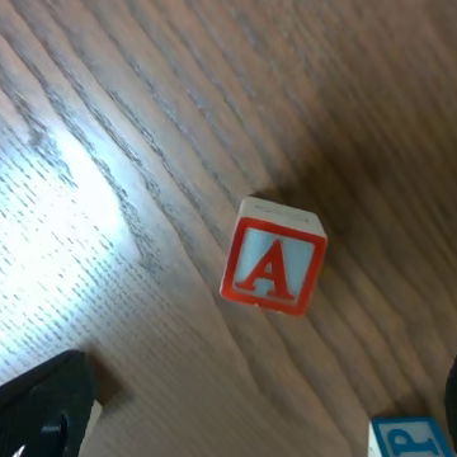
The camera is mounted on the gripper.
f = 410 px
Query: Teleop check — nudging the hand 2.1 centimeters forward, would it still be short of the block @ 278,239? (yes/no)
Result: yes
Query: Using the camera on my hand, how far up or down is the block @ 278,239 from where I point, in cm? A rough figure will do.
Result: up: 1
